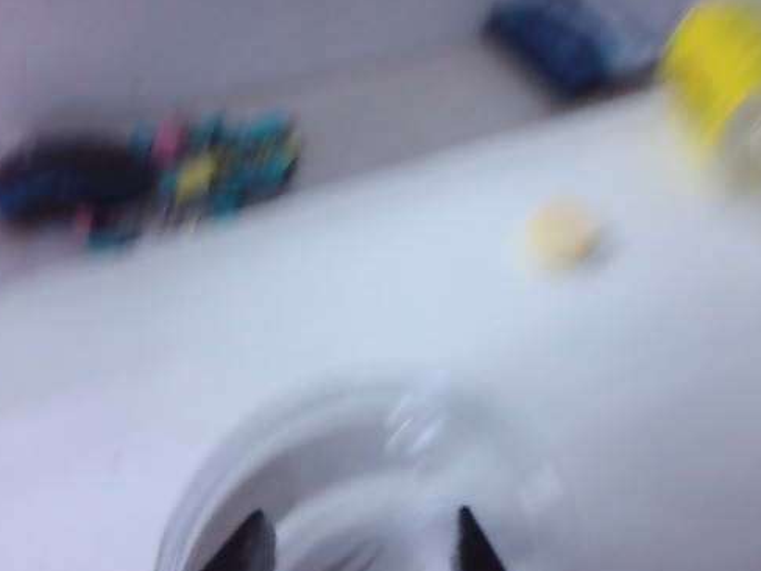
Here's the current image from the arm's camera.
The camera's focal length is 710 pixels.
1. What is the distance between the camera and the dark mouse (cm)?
45.2 cm
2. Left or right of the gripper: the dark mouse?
left
